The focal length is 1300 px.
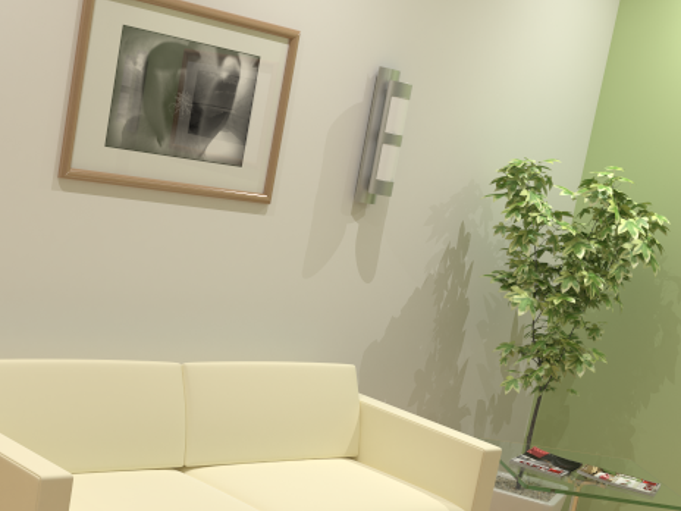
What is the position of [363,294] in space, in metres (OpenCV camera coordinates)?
(0.10, 0.18, 5.86)

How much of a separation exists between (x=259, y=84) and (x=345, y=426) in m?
1.43

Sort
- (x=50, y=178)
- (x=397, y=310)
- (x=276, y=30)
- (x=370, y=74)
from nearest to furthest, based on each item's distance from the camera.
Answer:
(x=50, y=178) < (x=276, y=30) < (x=370, y=74) < (x=397, y=310)

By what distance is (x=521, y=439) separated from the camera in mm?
6924

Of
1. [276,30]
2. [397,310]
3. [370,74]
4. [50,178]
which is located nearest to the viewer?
[50,178]

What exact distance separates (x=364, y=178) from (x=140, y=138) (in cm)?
117

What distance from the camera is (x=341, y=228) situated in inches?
224

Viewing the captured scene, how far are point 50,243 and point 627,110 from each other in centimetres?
323

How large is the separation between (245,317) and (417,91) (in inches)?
51.2

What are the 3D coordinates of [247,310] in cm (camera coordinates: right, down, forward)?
(-39, 23, 540)

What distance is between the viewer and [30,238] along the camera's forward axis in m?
4.64

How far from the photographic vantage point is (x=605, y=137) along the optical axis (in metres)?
6.73

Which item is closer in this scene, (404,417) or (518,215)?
(404,417)

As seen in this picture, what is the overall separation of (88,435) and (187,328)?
2.79 ft

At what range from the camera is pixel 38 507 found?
3600mm

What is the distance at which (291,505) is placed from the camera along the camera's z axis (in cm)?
454

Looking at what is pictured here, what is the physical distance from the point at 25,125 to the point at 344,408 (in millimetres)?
1737

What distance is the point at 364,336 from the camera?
5.92 meters

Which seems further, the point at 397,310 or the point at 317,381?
the point at 397,310

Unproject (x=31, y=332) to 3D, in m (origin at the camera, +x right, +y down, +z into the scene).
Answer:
(-1.12, 0.28, 4.71)

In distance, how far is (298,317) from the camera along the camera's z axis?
5.61 m

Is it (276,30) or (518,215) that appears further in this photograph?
(518,215)

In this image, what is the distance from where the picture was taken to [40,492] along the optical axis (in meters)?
3.59
